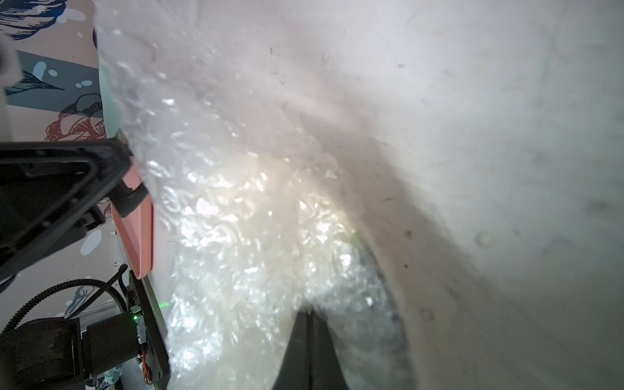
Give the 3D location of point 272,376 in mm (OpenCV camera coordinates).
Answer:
(-15, 71, 91)

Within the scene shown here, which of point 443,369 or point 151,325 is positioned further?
point 151,325

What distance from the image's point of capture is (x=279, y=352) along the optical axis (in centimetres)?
8.9

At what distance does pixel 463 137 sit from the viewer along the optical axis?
5.6cm

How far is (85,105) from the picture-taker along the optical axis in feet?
1.421

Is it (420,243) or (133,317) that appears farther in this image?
(133,317)

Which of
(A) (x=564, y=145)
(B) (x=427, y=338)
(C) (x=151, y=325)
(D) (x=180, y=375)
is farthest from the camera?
(C) (x=151, y=325)

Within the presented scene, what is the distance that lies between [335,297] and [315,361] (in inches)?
0.77

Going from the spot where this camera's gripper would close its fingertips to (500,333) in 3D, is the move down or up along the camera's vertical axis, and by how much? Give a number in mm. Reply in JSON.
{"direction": "up", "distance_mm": 18}

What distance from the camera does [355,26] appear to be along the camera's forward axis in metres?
0.072

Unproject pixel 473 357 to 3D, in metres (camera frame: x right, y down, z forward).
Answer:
(0.045, 0.042, 0.059)

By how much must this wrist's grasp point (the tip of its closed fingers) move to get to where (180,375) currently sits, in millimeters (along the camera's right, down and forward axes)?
(-63, 32, 11)

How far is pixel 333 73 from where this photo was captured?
0.078m

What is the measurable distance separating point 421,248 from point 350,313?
0.108 ft

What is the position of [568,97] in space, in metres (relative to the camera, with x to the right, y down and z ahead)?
(0.053, -0.018, 0.045)

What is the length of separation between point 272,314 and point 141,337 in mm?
332

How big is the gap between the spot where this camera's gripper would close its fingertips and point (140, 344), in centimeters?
34.2

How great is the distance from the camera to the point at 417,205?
65 millimetres

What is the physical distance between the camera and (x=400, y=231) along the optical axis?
69mm

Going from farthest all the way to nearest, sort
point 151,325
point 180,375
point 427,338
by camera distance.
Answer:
point 151,325 > point 180,375 > point 427,338

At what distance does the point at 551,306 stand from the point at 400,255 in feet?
0.109

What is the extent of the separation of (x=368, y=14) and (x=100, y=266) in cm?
75.6

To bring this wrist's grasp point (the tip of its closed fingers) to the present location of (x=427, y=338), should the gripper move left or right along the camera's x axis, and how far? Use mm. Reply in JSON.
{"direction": "right", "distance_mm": 36}

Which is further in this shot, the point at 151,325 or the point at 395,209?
the point at 151,325

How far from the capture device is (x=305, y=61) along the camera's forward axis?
0.276 ft

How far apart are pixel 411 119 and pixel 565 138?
3.1 cm

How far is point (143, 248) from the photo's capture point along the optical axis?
31.2cm
